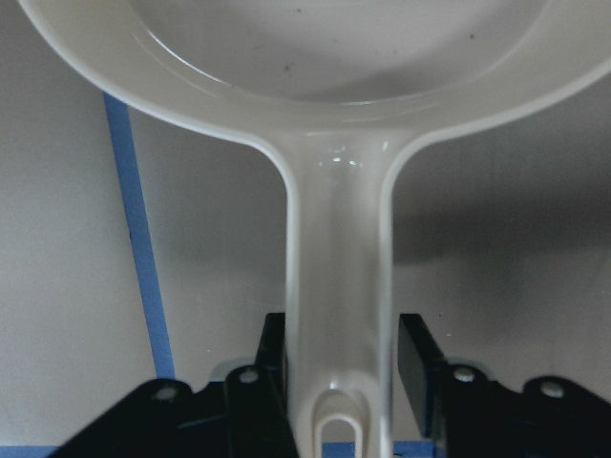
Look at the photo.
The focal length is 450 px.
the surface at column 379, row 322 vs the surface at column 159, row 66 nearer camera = The surface at column 379, row 322
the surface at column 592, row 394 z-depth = 9.7 cm
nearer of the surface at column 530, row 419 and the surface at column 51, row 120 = The surface at column 530, row 419
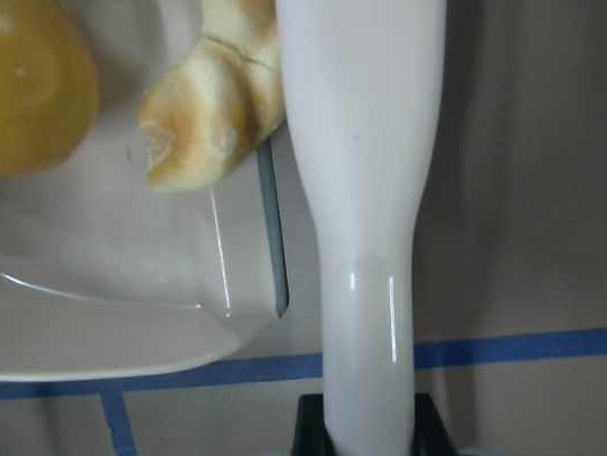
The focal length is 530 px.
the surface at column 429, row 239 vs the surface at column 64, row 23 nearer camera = The surface at column 64, row 23
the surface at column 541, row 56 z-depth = 15.9 cm
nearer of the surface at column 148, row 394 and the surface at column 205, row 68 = The surface at column 205, row 68
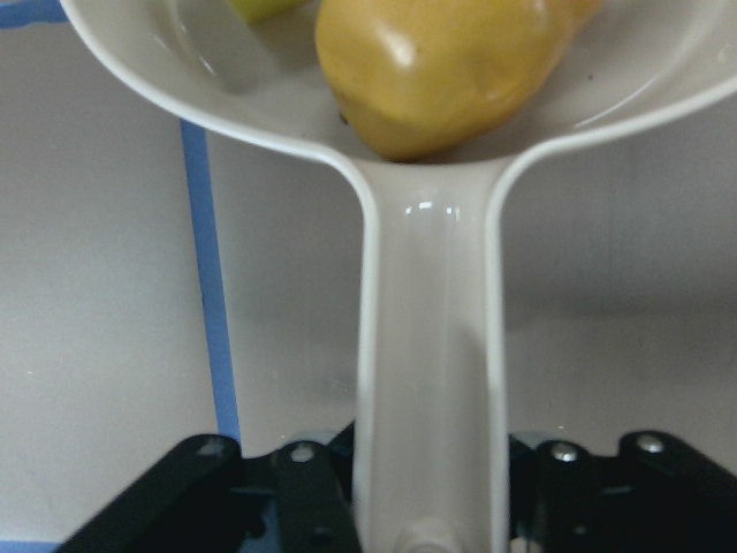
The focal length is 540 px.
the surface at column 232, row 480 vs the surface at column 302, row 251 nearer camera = The surface at column 232, row 480
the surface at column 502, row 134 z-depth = 18.3 cm
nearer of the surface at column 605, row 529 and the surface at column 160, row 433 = The surface at column 605, row 529
